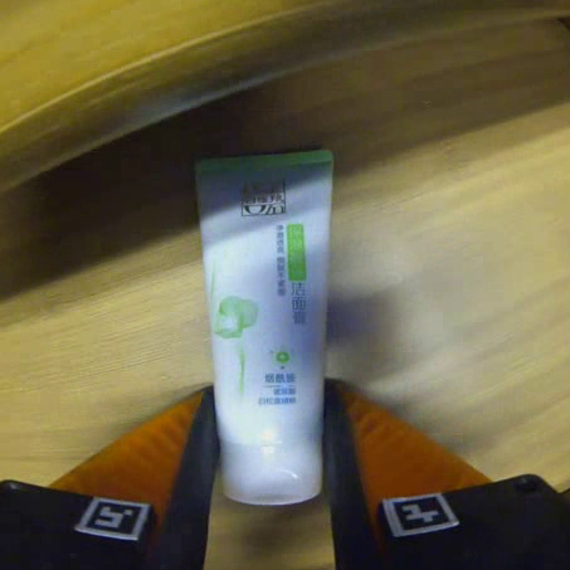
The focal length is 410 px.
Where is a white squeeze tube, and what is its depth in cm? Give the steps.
Position in the image: (264, 191)
Opposite edges: (209, 327), (325, 327)
Apparent size = 325 − 209 = 116 px
Real size ≈ 3.9 cm
Depth = focal length × real size / apparent size = 410 × 3.9 / 116 = 13.8 cm
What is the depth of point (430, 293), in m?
0.148
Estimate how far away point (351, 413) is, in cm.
12.6
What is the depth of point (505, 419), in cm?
14.3
